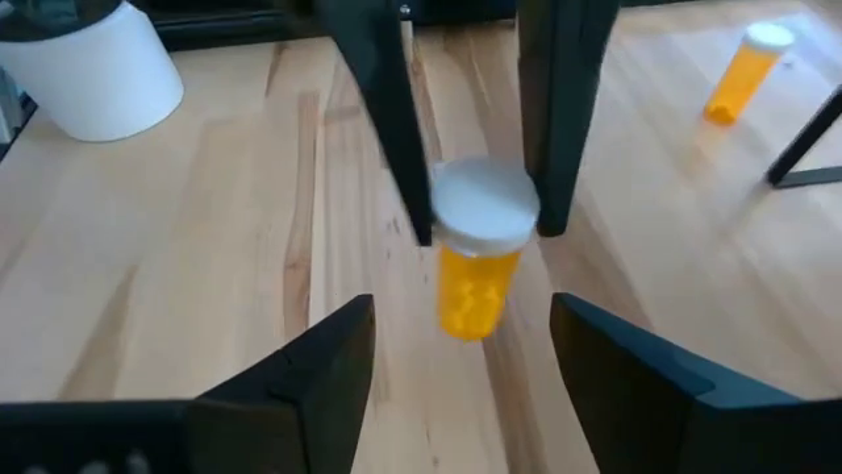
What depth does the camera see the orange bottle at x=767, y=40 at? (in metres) 0.259
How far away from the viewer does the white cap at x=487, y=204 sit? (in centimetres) 10.3
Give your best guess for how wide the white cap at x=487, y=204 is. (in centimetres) 2.6
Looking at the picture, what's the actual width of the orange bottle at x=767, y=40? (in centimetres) 2.4
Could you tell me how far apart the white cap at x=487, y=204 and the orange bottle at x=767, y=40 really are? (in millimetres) 273
